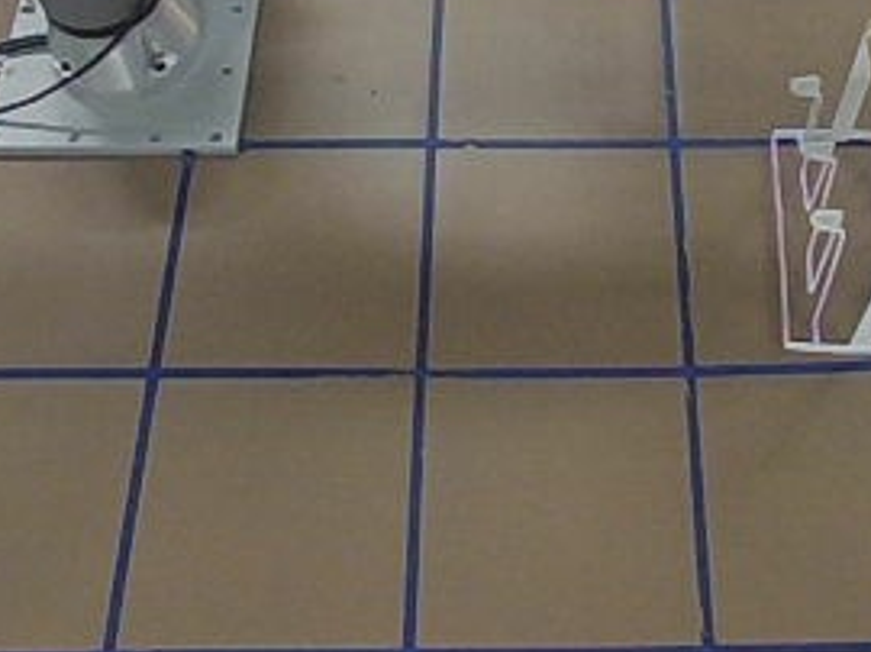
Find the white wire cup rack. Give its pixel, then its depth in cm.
(859, 243), 111.8 cm
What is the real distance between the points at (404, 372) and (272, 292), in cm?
15.2
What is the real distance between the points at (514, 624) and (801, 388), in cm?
32.1
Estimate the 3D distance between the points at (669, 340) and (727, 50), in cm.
33.3
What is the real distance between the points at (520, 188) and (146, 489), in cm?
43.1
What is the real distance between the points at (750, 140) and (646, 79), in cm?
12.5
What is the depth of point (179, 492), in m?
1.01
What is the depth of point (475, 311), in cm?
109.1
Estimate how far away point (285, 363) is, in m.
1.07
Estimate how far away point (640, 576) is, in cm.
97.6
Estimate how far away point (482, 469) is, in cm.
102.0
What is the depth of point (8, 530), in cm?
99.7
